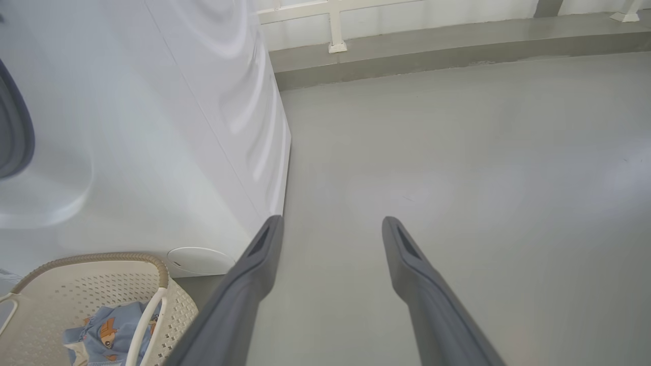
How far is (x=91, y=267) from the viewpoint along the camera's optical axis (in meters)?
0.39

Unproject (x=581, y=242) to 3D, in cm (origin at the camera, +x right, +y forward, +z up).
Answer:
(42.9, 39.9, -10.0)

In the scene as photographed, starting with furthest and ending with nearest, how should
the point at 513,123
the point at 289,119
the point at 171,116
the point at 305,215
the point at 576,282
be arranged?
the point at 289,119 → the point at 513,123 → the point at 305,215 → the point at 576,282 → the point at 171,116

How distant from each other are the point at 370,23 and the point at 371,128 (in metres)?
0.52

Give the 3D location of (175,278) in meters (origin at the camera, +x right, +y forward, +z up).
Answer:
(-0.283, 0.461, -0.180)

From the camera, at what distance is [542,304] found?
0.35m

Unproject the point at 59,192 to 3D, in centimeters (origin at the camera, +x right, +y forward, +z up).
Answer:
(-34.0, 30.0, -1.3)

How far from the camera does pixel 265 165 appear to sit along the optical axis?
465 mm

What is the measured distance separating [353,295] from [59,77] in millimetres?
429

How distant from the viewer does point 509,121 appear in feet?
2.11

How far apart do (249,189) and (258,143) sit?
10.3 centimetres

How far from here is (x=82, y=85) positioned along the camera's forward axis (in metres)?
0.18

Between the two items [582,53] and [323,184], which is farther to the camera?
[582,53]

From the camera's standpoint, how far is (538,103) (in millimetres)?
675

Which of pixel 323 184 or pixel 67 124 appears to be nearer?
pixel 67 124

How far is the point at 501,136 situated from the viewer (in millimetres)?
612

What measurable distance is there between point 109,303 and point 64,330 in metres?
0.07

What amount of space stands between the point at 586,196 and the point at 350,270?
47.8cm

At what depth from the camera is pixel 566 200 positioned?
46.1 cm

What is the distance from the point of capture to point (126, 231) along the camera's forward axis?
1.089 feet

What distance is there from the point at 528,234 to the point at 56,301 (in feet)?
2.72

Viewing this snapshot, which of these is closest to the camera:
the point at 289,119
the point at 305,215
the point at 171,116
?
the point at 171,116
